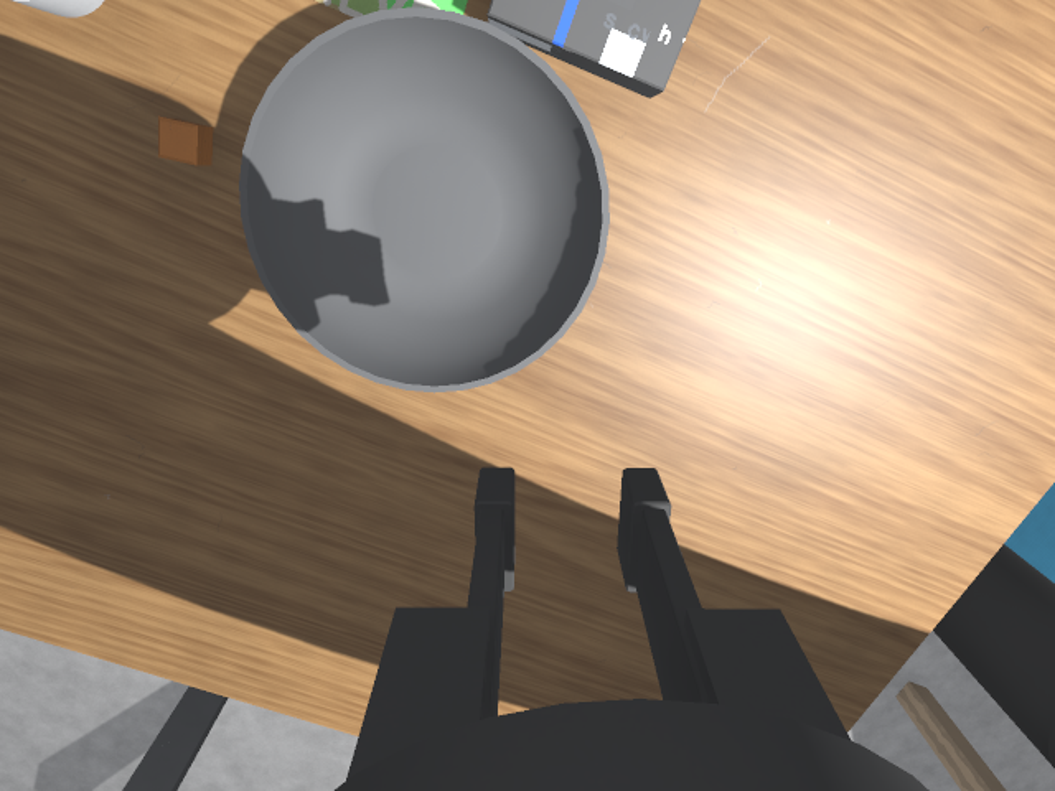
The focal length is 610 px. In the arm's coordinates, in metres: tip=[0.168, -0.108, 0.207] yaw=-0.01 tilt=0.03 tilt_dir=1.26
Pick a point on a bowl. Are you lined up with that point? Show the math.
Bowl: pixel (424, 200)
Spot straight below the gripper: (544, 336)
Error right in the image ≈ -0.056 m
Error up in the image ≈ 0.064 m
Image right, in the arm's axes = (cos(yaw), sin(yaw)) = (cos(-0.01), sin(-0.01)) = (1.000, -0.010)
Image up, in the arm's axes = (-sin(yaw), cos(yaw)) = (0.010, 1.000)
Move = error right × image right + error up × image up = -0.056 × (1.000, -0.010) + 0.064 × (0.010, 1.000) = (-0.055, 0.065) m
Target = tip + move = (0.168, -0.108) + (-0.055, 0.065) = (0.113, -0.043) m
Length of the move = √((-0.055)² + 0.065²) = 0.085 m
Lined up (within 0.02 m)? 0.085 ≥ 0.02, so no
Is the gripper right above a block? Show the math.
Block: pixel (185, 142)
Spot straight below the gripper: (544, 336)
Error right in the image ≈ -0.154 m
Error up in the image ≈ 0.087 m
Image right, in the arm's axes = (cos(yaw), sin(yaw)) = (cos(-0.01), sin(-0.01)) = (1.000, -0.010)
Image up, in the arm's axes = (-sin(yaw), cos(yaw)) = (0.010, 1.000)
Move = error right × image right + error up × image up = -0.154 × (1.000, -0.010) + 0.087 × (0.010, 1.000) = (-0.153, 0.089) m
Target = tip + move = (0.168, -0.108) + (-0.153, 0.089) = (0.015, -0.019) m
Length of the move = √((-0.153)² + 0.089²) = 0.177 m
Lined up (within 0.02 m)? 0.177 ≥ 0.02, so no
